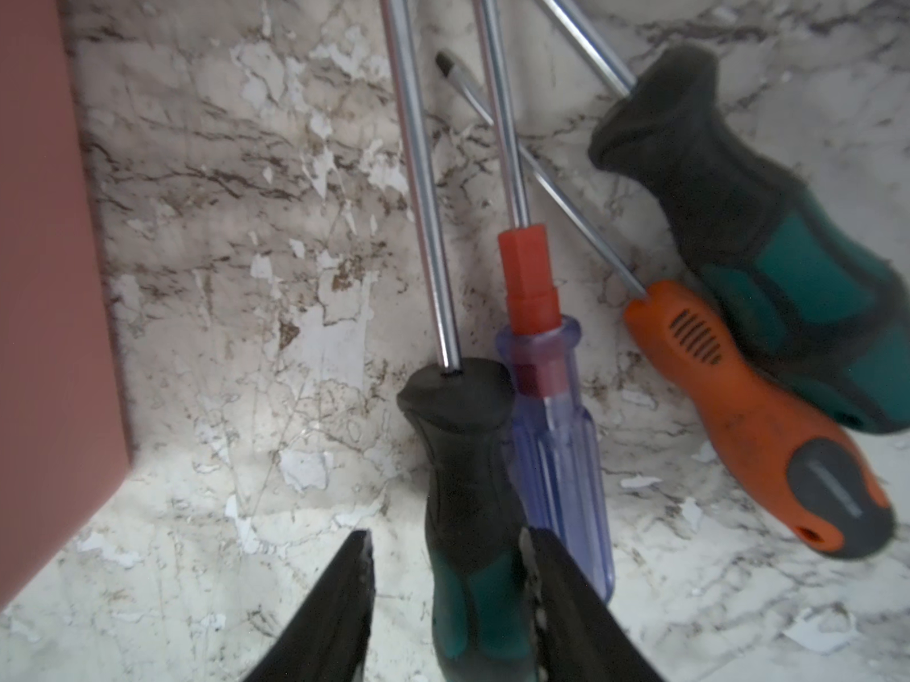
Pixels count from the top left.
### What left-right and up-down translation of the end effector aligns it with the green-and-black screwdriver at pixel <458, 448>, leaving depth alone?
Aligning the claw with the green-and-black screwdriver at pixel <458, 448> in the gripper's own frame takes 0.4cm right and 2.9cm up.

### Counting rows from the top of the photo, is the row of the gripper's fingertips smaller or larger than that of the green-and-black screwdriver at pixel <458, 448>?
The row number is larger for the gripper's fingertips.

